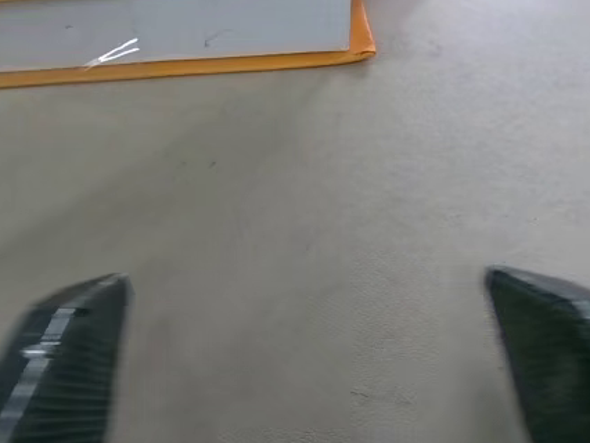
- the point at (72, 353)-to-point at (231, 242) depth gap: 4.9 cm
- range to the point at (190, 262): 11.8 cm
- farther-by the point at (21, 122) vs the point at (446, 259): 3.6 cm
- distance camera to the point at (543, 173): 13.5 cm
- lens-to-point at (2, 144) distance: 14.8 cm
